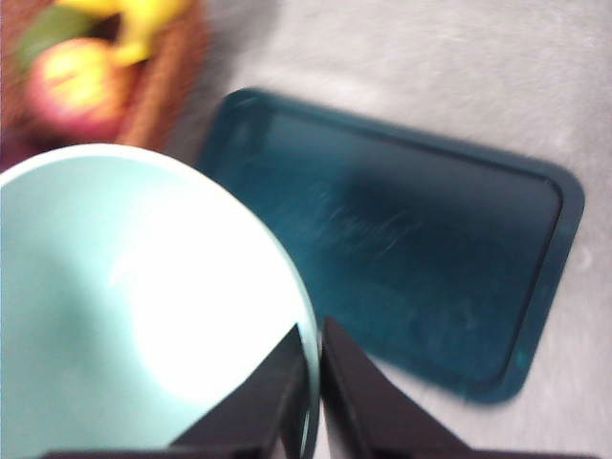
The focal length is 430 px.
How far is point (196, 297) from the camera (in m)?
0.17
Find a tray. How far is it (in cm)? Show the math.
Position in the image: (401, 240)
Endpoints: (221, 184), (553, 296)
Apparent span = √((553 - 221)² + (296 - 184)²) = 350 px
True span ≈ 24.3 cm
Depth = focal length · true span / apparent span = 430 · 24.3 / 350 = 29.9 cm
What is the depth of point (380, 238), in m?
0.30
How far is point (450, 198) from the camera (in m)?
0.29
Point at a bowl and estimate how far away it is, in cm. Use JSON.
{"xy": [134, 307], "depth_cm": 17.1}
